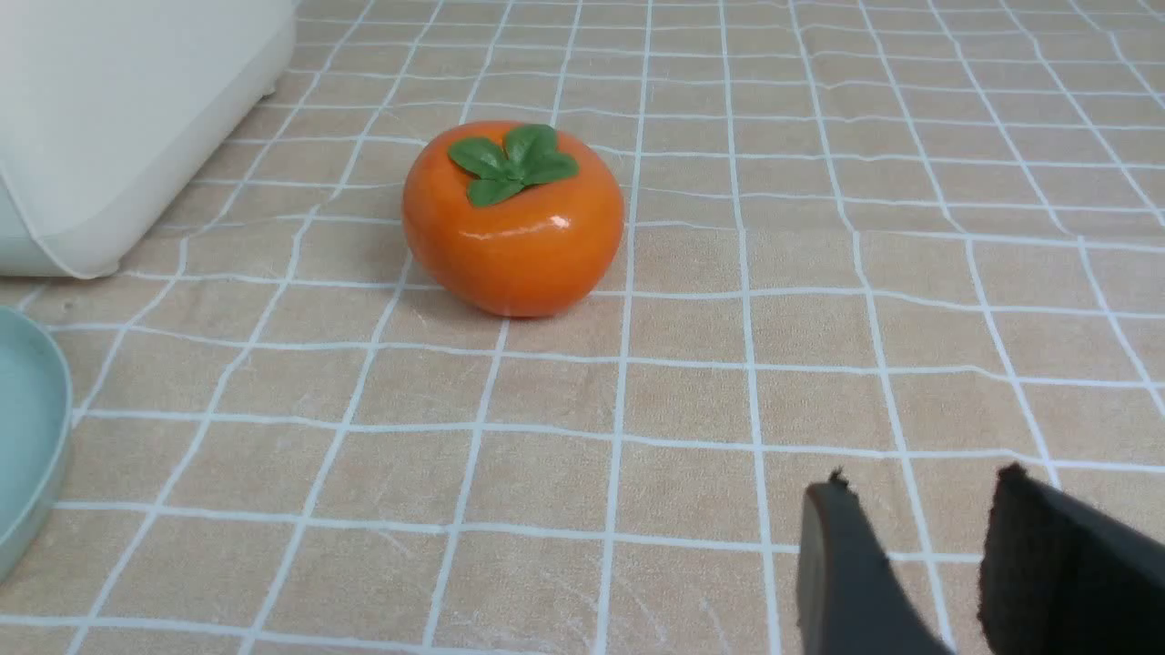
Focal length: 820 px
Question: Could a parallel gripper set to 2 inches close around the orange fruit?
A. Yes B. No
Answer: B. No

Question: Quick one: depth of the plate?
A. 5.7 inches B. 2.7 inches C. 1.3 inches D. 11.8 inches
Answer: D. 11.8 inches

Question: Distance of the orange fruit from the lens?
A. 8.0 inches B. 17.0 inches C. 11.6 inches D. 5.4 inches
Answer: C. 11.6 inches

